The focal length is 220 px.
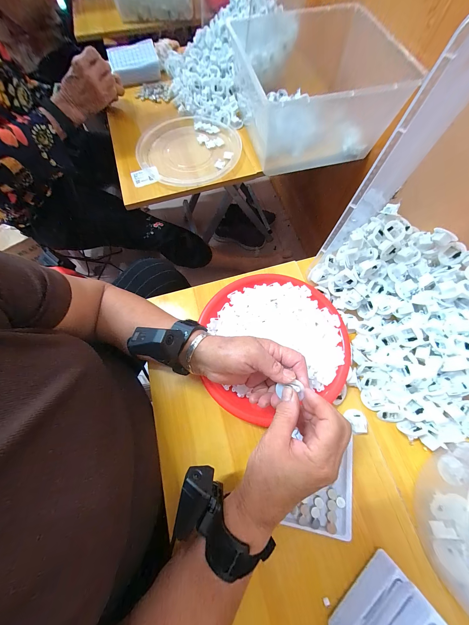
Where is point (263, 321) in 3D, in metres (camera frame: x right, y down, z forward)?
(0.049, 0.015, 0.361)

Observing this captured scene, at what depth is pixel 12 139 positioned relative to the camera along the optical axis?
400 millimetres

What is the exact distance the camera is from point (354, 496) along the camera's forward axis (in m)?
0.287

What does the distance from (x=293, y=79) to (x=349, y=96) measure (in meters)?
0.371

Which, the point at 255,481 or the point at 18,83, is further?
the point at 18,83

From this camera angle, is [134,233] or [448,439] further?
[134,233]

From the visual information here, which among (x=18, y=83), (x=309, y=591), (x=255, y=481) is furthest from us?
(x=18, y=83)

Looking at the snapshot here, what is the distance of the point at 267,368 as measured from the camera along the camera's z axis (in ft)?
0.793

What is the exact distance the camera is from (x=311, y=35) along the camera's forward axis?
1.652ft

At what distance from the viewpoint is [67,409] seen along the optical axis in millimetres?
197

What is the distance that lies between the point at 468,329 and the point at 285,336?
0.247 meters

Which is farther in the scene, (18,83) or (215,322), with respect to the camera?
(18,83)

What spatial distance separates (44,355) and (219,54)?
0.853 metres

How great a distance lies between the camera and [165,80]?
58.6 cm

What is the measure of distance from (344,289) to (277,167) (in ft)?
1.079

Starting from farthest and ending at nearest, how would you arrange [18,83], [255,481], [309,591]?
[18,83] → [309,591] → [255,481]

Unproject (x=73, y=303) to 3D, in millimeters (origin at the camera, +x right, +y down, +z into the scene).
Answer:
(-203, -12, 275)

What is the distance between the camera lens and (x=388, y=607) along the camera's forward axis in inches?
8.31

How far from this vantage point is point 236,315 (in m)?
0.366

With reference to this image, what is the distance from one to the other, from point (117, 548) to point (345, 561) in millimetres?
261

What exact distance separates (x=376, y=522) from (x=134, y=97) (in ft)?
3.225

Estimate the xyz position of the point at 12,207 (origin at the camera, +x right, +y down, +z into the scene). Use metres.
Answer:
(-0.566, -0.267, 0.556)

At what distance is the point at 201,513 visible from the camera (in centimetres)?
22.3
